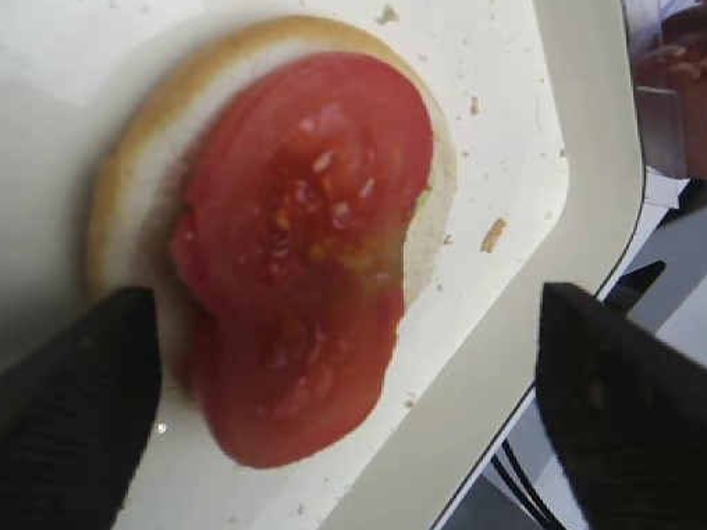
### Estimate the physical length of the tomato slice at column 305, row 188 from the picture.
8.5 cm.

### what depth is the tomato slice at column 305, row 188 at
13.0 cm.

